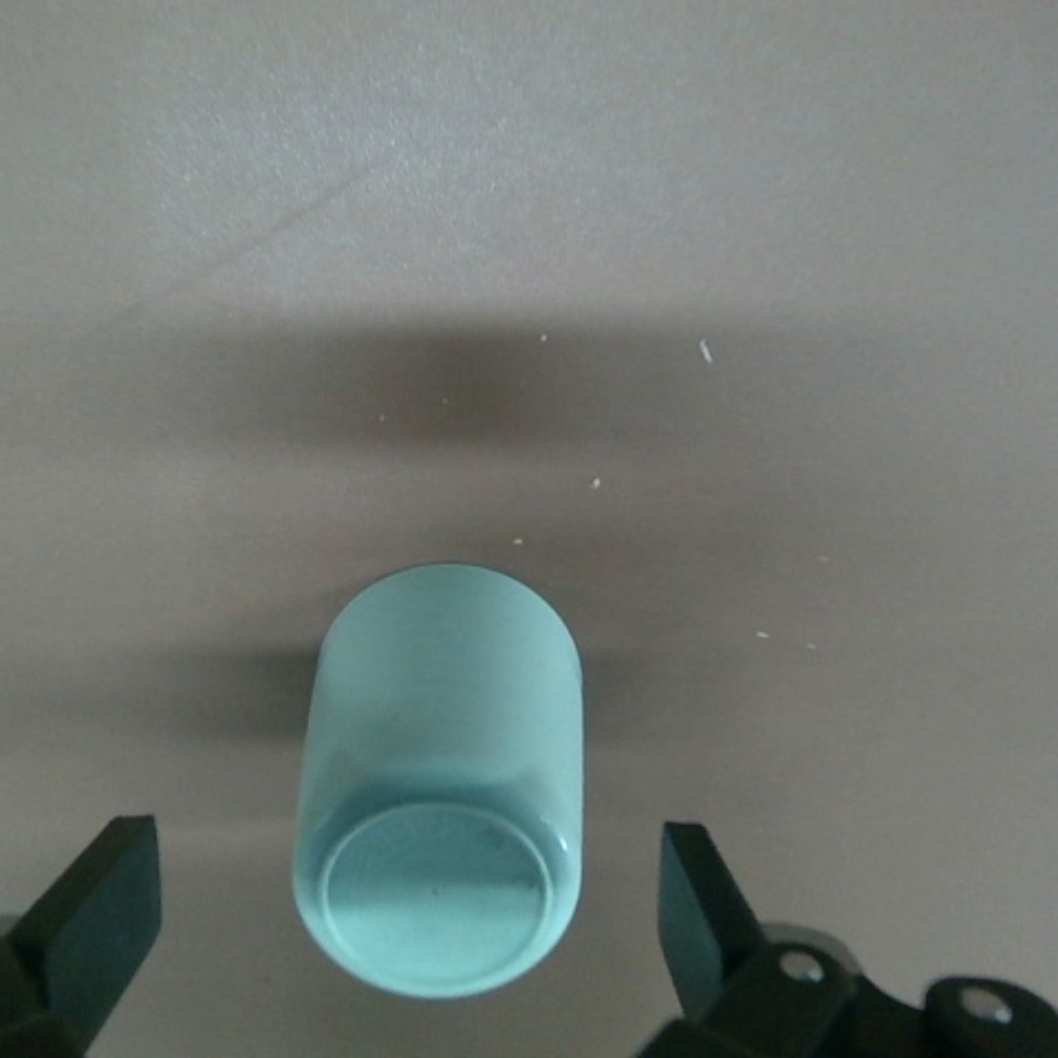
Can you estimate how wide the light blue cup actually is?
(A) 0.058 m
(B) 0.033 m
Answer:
(A) 0.058 m
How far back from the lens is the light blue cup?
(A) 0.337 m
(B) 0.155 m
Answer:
(B) 0.155 m
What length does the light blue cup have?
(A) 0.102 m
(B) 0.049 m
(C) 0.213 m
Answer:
(A) 0.102 m
